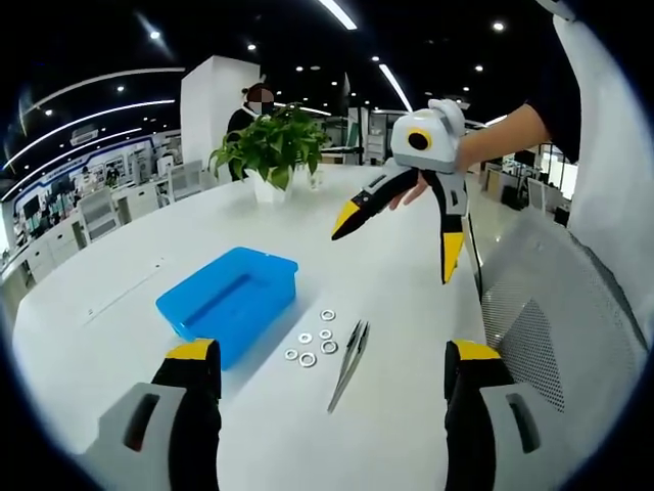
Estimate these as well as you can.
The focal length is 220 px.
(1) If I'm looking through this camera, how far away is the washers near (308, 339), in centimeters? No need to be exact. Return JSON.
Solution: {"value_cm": 23}
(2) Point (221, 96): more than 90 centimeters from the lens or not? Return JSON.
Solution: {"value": true}
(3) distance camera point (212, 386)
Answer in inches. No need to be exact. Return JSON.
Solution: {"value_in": 3}
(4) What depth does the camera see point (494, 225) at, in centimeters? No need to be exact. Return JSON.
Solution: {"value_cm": 277}
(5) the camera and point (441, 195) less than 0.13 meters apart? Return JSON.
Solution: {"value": false}
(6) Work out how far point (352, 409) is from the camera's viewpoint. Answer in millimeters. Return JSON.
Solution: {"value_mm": 154}
